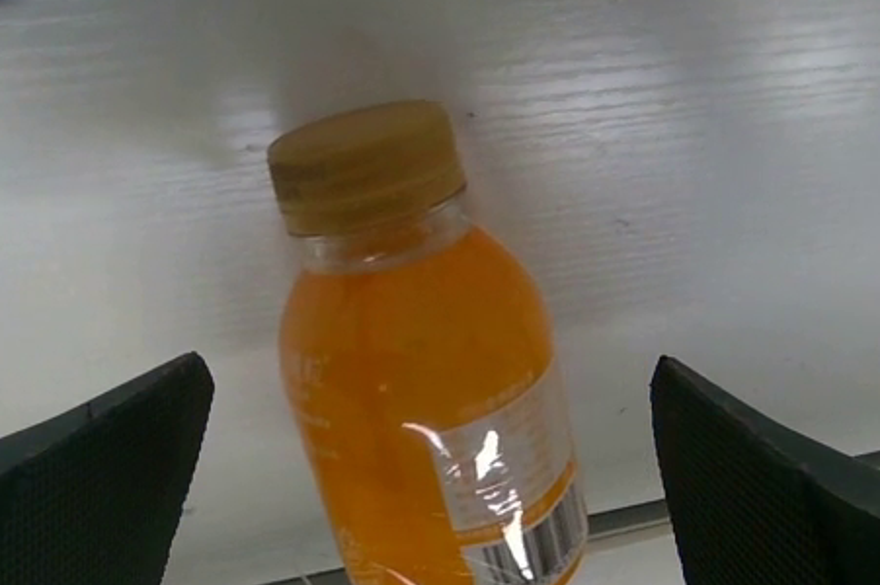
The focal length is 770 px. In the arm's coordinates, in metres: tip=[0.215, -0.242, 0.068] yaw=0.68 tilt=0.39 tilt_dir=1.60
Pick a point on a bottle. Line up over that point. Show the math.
Bottle: pixel (414, 334)
Spot straight below the gripper: (421, 354)
Gap right in the picture ≈ 0.000 m
Gap up in the picture ≈ 0.003 m
Picture right, in the arm's axes = (cos(yaw), sin(yaw)) = (cos(0.68), sin(0.68)) = (0.778, 0.629)
Picture up, in the arm's axes = (-sin(yaw), cos(yaw)) = (-0.629, 0.778)
Move = gap right × picture right + gap up × picture up = 0.000 × (0.778, 0.629) + 0.003 × (-0.629, 0.778) = (-0.002, 0.002) m
New position = tip + move = (0.215, -0.242) + (-0.002, 0.002) = (0.213, -0.240) m
Length of the move = √((-0.002)² + 0.002²) = 0.003 m
Already lined up (within 0.02 m)? 0.003 < 0.02, so yes
